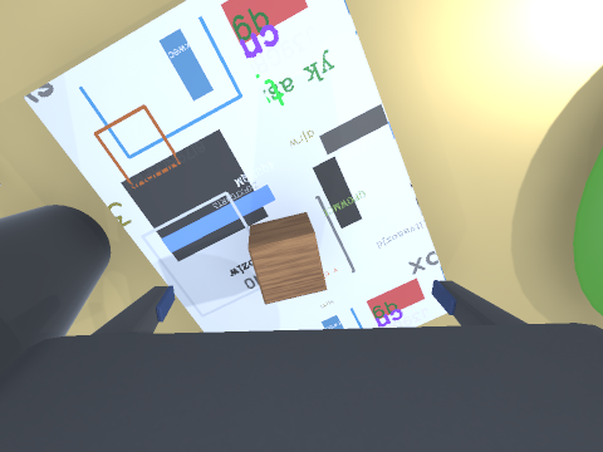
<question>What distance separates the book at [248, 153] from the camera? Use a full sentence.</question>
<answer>The distance between the lens and the book at [248, 153] is 0.185 m.</answer>
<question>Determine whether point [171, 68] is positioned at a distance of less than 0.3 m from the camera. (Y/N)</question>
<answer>Y</answer>
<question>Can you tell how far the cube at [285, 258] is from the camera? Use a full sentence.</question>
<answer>Along the camera's viewing axis, the cube at [285, 258] is 0.171 m out.</answer>
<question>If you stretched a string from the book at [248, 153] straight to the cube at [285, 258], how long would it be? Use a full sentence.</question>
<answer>The 3D distance between the book at [248, 153] and the cube at [285, 258] comes to 0.064 m.</answer>
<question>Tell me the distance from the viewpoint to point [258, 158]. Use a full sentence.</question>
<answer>In this image, the depth of point [258, 158] is roughly 0.186 m.</answer>
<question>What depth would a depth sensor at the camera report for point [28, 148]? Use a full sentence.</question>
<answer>Point [28, 148] lies at roughly 0.195 m from the camera.</answer>
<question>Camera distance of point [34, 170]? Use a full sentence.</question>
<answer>Along the camera's viewing axis, point [34, 170] is 0.200 m out.</answer>
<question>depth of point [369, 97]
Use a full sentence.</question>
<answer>Along the camera's viewing axis, point [369, 97] is 0.181 m out.</answer>
